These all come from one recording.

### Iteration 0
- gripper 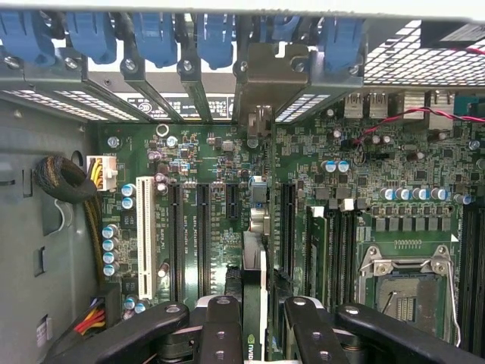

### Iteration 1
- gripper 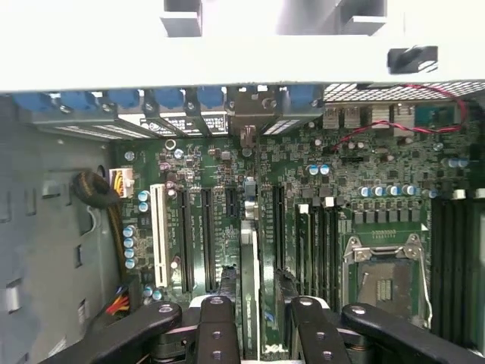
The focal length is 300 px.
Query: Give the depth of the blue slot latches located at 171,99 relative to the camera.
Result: approximately 0.135 metres
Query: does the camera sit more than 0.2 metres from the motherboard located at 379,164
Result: yes
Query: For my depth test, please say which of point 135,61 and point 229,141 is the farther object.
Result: point 229,141
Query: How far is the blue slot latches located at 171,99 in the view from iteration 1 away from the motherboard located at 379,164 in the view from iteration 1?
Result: approximately 0.200 metres
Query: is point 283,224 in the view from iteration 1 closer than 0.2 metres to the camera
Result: no
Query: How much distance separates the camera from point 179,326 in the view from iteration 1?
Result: approximately 0.094 metres
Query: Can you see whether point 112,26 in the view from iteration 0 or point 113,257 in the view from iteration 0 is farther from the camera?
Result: point 113,257 in the view from iteration 0
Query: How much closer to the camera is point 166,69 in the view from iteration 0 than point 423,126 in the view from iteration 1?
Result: 0.154 metres
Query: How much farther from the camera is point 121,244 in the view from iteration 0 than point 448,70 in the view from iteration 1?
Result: 0.106 metres
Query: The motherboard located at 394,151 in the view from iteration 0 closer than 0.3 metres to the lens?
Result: yes
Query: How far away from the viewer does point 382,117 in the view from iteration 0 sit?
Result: approximately 0.206 metres
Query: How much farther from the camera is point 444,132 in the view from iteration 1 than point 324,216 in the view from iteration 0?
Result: 0.050 metres
